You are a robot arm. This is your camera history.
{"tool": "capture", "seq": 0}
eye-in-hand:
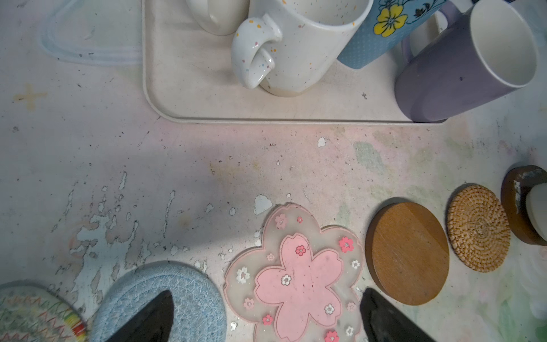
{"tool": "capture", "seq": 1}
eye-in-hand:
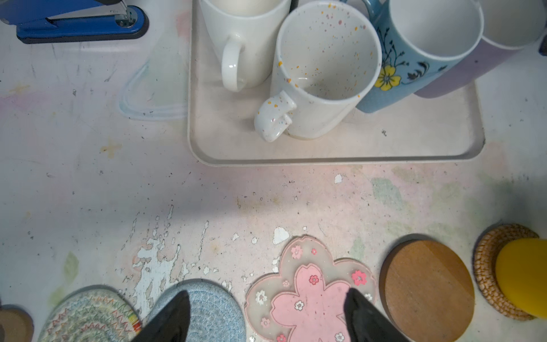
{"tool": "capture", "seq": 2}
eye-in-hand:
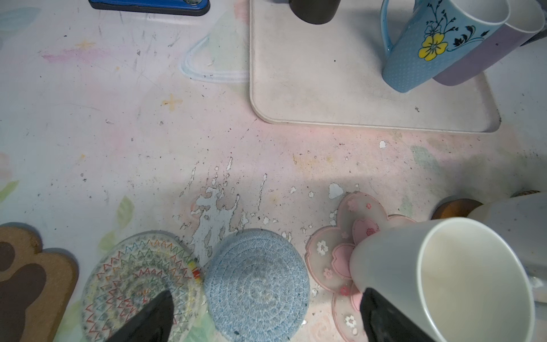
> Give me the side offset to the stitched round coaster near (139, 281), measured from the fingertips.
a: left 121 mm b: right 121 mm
a: left 121 mm
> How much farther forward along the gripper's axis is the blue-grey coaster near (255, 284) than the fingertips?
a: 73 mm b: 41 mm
a: 73 mm
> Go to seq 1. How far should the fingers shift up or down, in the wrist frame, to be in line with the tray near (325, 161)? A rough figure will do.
up 3 mm
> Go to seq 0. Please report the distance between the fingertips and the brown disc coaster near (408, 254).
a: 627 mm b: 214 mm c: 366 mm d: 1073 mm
b: 214 mm
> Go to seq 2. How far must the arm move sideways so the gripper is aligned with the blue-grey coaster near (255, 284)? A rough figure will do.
left 9 mm
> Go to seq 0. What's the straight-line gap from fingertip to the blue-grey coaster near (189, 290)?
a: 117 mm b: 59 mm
a: 117 mm
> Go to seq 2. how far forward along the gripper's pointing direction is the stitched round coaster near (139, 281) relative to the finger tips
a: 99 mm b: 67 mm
b: 67 mm
